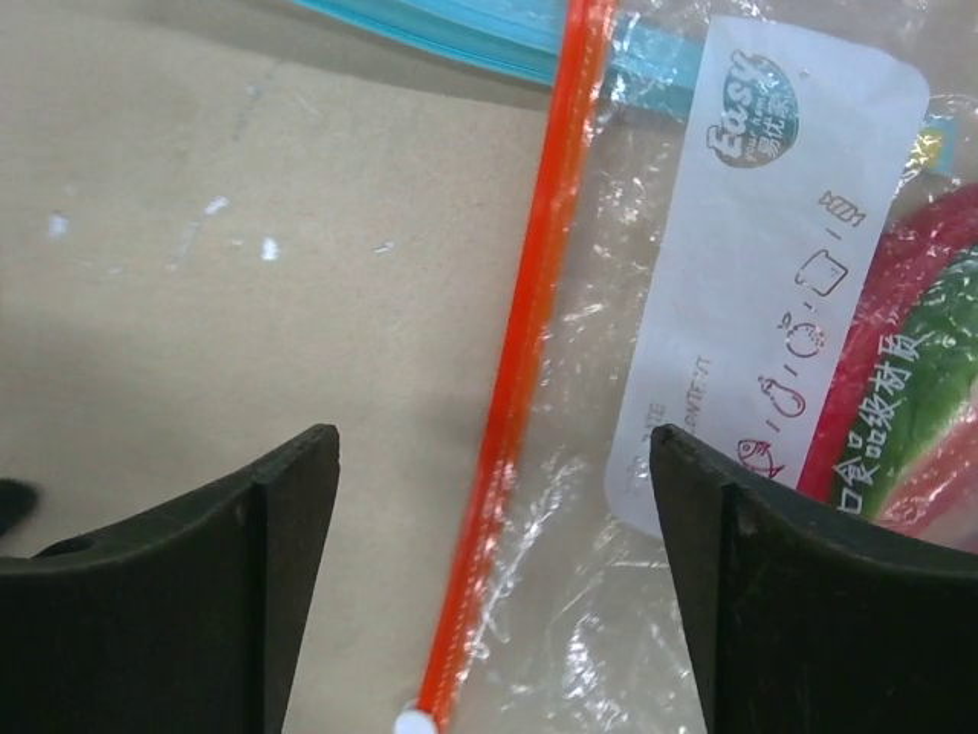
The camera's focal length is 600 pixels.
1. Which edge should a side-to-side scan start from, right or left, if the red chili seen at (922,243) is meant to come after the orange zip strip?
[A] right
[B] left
B
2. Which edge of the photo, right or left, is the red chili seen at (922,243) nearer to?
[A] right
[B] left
A
